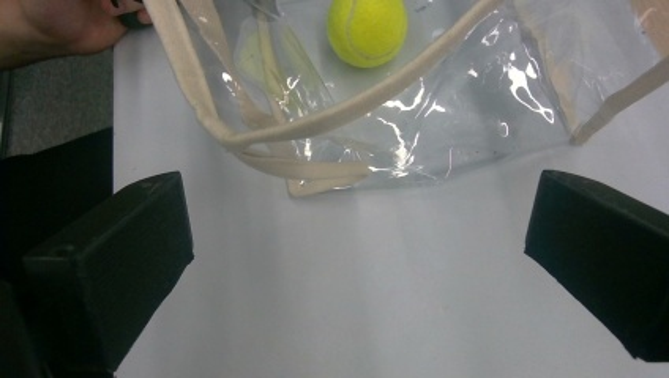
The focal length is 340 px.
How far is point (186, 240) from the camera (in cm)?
8.8
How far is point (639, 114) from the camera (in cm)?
28.8
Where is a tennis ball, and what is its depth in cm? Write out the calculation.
Location: (365, 21)
Endpoints: (327, 33), (404, 33)
Span in the image = 404 - 327 = 77 px
Actual span ≈ 6.3 cm
Depth = focal length · actual span / span in the image = 340 · 6.3 / 77 = 27.8 cm
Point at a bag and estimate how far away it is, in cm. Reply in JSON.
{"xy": [515, 73], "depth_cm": 30.3}
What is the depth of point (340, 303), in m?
0.257
